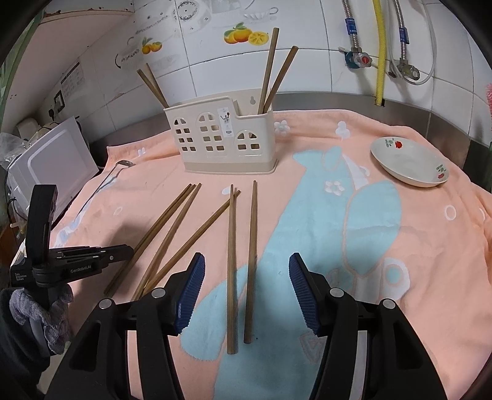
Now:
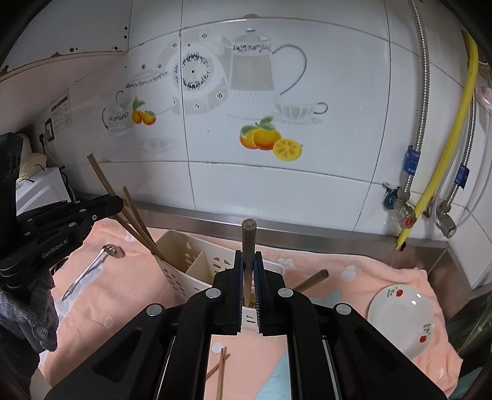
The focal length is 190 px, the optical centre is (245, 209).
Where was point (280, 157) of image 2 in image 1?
[255, 44]
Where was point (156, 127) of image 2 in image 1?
[162, 50]
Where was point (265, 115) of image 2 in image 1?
[238, 22]
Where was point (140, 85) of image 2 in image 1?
[147, 29]
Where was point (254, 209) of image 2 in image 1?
[245, 87]
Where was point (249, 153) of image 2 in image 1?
[232, 46]
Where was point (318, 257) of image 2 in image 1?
[307, 113]
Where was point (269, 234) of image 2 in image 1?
hidden
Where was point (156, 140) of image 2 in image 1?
[163, 59]
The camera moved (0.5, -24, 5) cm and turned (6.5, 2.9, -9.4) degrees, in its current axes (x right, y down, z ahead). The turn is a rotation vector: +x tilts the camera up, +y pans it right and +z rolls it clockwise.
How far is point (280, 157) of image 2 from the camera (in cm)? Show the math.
In image 1: (255, 44)
Lens distortion: too large to triangulate
Depth by eye: about 29.1 cm
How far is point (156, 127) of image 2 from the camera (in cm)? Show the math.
In image 1: (162, 50)
Lens distortion: too large to triangulate
Depth by eye: about 30.3 cm
